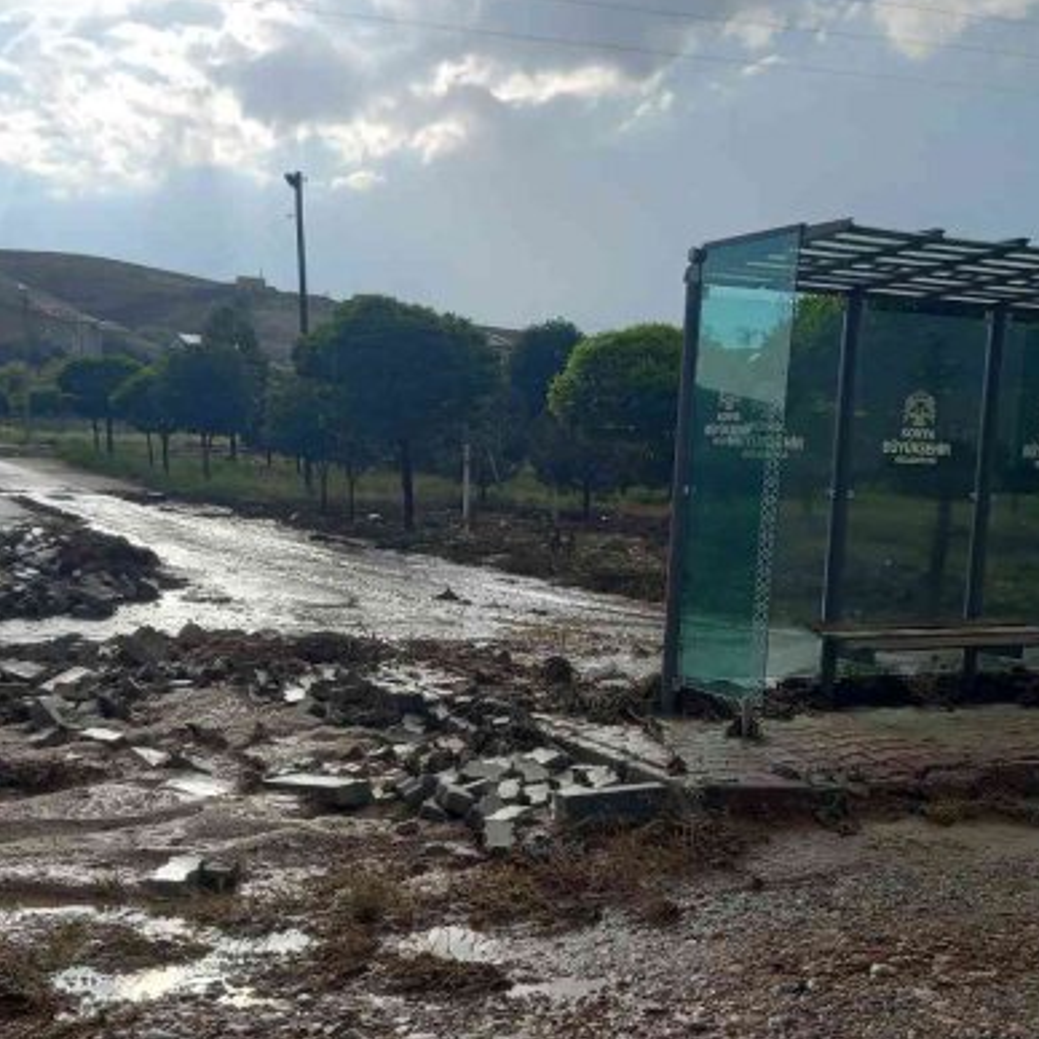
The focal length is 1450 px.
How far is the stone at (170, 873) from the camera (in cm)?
721.5
